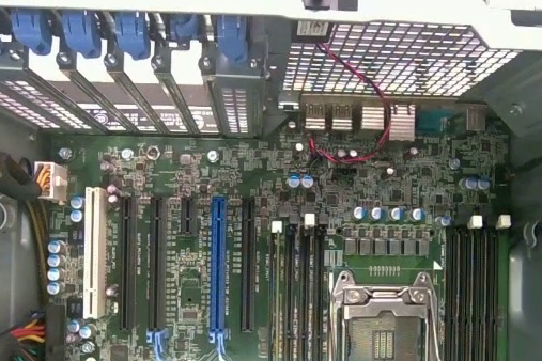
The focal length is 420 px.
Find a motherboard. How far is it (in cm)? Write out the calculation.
Position in the image: (225, 269)
Opposite edges: (66, 306), (506, 290)
Size in pixels = √((506 - 66)² + (306 - 290)²) = 440 px
True size ≈ 30.9 cm
Distance = focal length · true size / size in pixels = 420 · 30.9 / 440 = 29.5 cm
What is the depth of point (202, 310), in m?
0.291
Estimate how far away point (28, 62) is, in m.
0.182
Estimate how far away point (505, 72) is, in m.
0.220
